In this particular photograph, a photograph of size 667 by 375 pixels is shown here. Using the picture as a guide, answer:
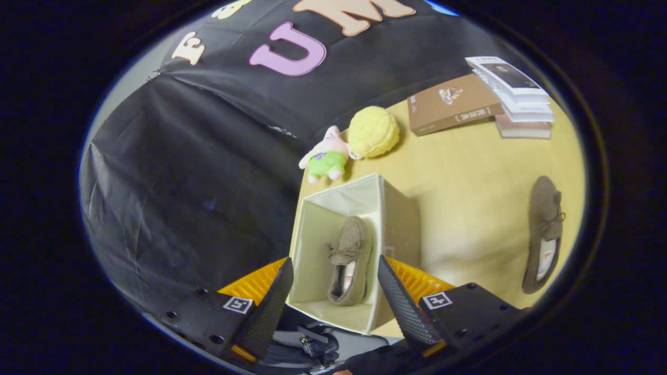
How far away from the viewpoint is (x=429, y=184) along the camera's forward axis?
1.111ft

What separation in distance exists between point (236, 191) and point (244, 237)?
0.741 feet

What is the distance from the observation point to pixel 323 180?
24.50 inches

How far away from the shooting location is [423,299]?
0.207 ft

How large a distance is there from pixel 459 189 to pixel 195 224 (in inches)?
32.14

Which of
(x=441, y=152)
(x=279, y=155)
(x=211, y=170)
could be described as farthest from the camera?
(x=279, y=155)

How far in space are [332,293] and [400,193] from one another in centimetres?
27.5

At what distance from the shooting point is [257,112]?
31.10 inches

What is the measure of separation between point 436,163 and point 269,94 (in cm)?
80.6

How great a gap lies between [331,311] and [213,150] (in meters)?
0.80

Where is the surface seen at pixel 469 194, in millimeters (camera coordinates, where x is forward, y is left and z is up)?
(262, -264, -13)

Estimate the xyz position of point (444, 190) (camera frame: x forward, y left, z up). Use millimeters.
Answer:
(308, -230, -4)

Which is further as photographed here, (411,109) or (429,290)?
(411,109)

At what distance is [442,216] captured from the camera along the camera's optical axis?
286 mm

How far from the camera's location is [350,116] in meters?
0.82

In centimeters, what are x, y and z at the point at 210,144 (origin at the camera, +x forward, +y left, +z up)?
(61.8, 56.0, 23.2)

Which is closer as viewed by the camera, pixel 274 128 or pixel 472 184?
pixel 472 184

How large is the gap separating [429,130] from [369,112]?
18.6cm

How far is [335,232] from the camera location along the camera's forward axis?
0.38 meters

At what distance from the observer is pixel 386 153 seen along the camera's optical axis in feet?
1.58

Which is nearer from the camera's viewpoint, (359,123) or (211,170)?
(359,123)

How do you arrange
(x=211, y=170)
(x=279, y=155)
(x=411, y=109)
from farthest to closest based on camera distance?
(x=279, y=155) > (x=211, y=170) > (x=411, y=109)

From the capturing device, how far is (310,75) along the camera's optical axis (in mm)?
608
